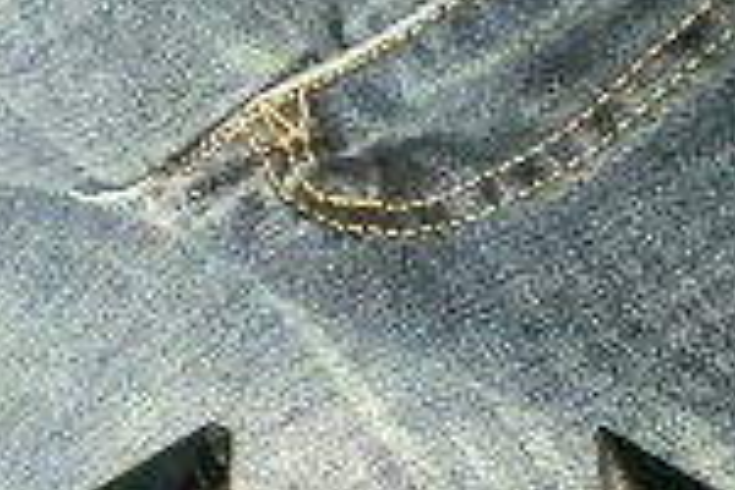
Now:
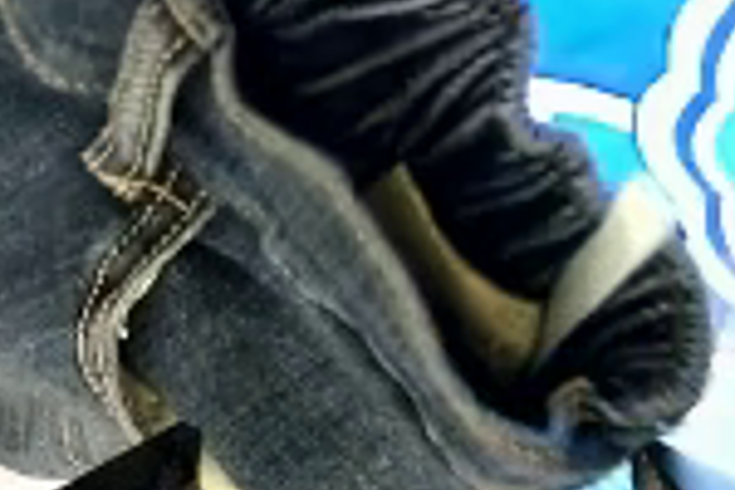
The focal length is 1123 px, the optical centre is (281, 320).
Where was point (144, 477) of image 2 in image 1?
on the gripper
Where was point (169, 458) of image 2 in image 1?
on the gripper
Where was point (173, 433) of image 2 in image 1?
on the gripper
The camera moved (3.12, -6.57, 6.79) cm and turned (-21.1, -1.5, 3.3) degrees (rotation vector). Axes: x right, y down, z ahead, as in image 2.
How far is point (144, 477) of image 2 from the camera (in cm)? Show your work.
Same point in image 1: it moves with the camera, so can't triangulate
Depth by eye ≈ 14.4 cm
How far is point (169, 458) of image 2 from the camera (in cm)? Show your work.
Same point in image 1: it moves with the camera, so can't triangulate
Depth by eye ≈ 15.2 cm
